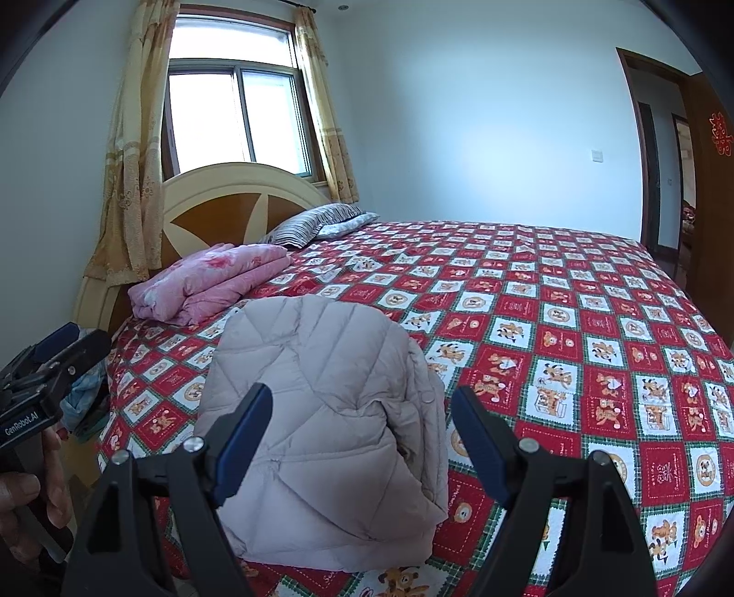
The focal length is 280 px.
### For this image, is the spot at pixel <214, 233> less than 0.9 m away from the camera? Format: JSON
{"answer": false}

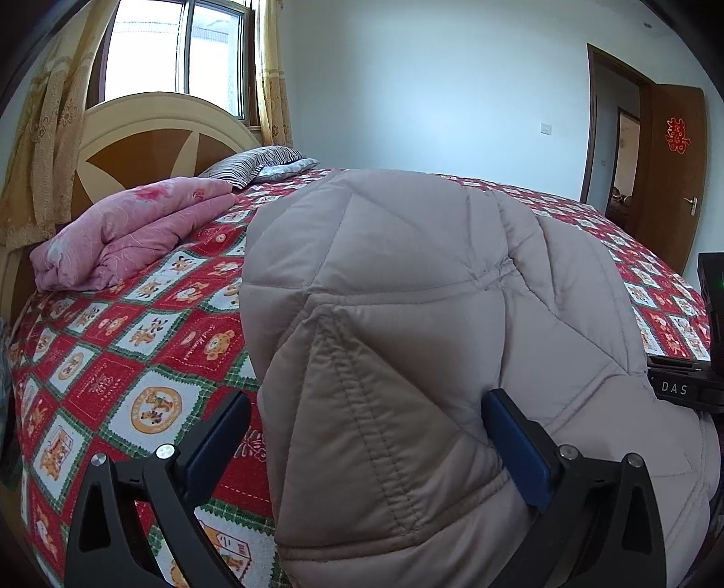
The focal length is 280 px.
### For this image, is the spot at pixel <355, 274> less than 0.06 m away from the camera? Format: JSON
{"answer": false}

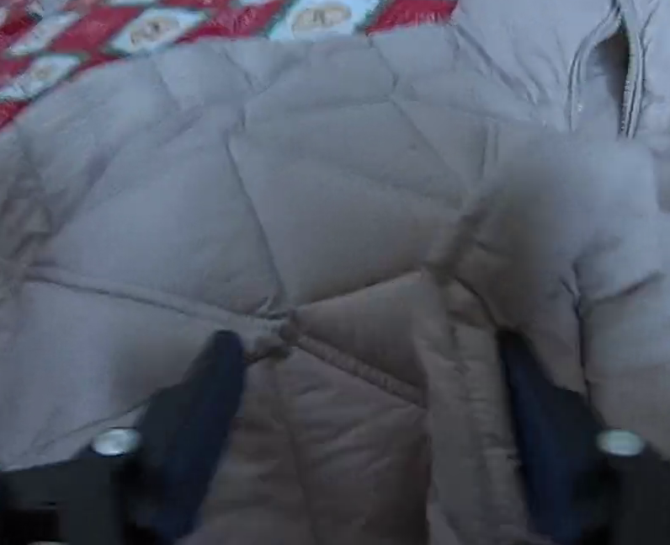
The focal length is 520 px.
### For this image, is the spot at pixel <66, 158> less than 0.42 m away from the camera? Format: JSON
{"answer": true}

